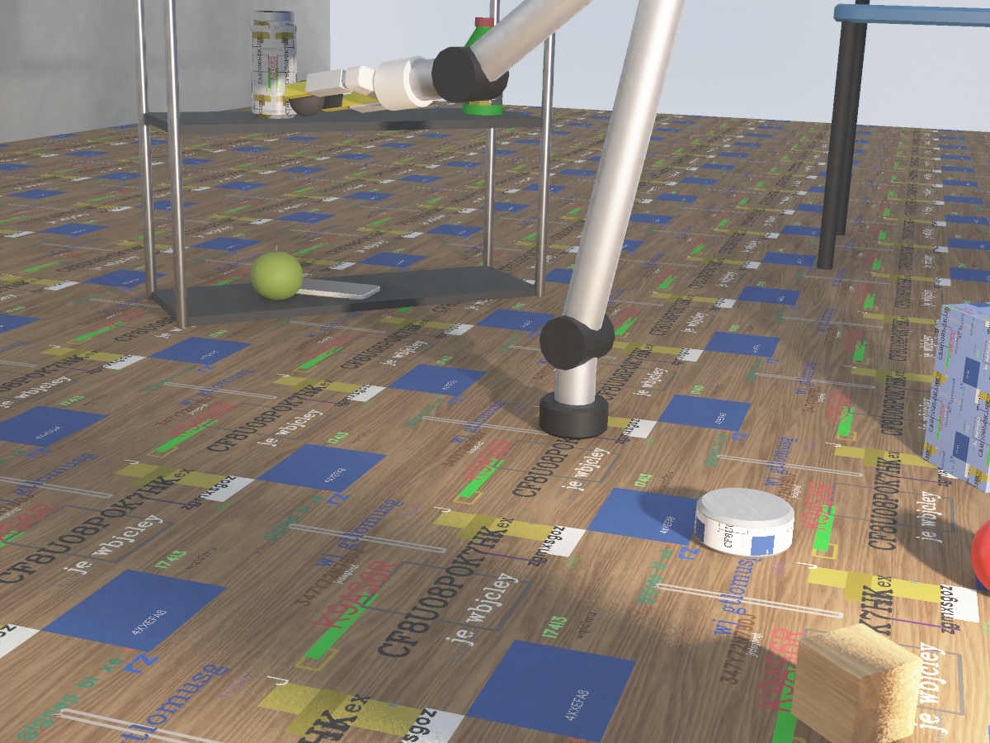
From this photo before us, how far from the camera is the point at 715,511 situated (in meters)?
1.12

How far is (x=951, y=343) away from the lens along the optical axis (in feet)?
4.29

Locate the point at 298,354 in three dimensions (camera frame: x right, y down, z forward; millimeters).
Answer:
(-257, -22, 1683)

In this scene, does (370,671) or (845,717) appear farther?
(370,671)

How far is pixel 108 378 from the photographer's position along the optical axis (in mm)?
1557

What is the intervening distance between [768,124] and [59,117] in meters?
2.65

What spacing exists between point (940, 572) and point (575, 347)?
44.4cm

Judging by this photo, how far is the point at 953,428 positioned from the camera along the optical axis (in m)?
1.31

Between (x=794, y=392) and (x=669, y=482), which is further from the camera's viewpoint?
(x=794, y=392)

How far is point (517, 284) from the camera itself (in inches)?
81.48

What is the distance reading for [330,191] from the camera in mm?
3052

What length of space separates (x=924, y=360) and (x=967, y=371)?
47.3 cm

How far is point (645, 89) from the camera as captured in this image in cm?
126.8

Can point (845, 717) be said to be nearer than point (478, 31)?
Yes

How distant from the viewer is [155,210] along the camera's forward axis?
8.937 feet

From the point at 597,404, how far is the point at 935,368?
0.35 m

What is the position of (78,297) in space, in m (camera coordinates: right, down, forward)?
(-0.630, -0.112, 1.950)
